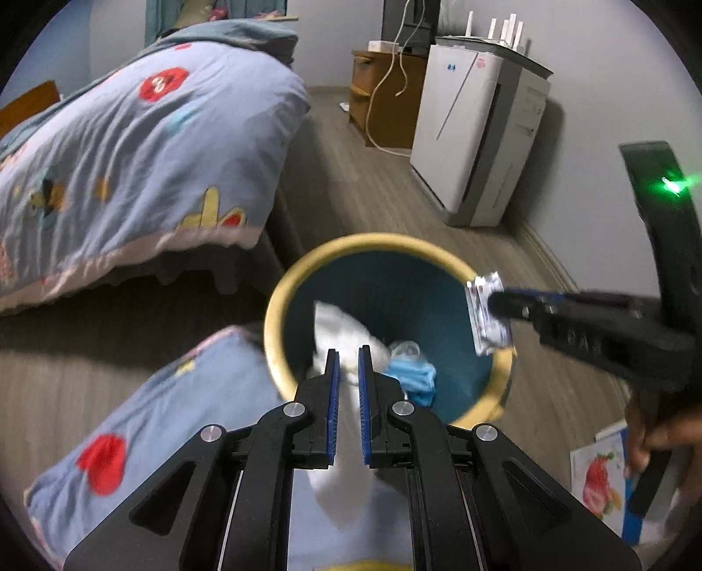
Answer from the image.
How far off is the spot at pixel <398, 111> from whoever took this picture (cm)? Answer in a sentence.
In camera coordinates, the spot at pixel <398, 111> has a depth of 104.4 centimeters.
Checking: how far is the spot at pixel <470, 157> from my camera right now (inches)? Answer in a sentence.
From the viewpoint of this photo, the spot at pixel <470, 157> is 25.0 inches away.
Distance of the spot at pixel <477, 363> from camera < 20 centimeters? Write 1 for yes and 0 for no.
0
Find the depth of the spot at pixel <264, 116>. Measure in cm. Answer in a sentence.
In this image, the depth of the spot at pixel <264, 116> is roughly 22.5 centimeters.
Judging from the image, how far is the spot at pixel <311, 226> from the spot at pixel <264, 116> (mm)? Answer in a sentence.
Measured point to point, the spot at pixel <311, 226> and the spot at pixel <264, 116> are 542 millimeters apart.
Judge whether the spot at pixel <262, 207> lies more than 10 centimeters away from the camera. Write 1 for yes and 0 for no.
1
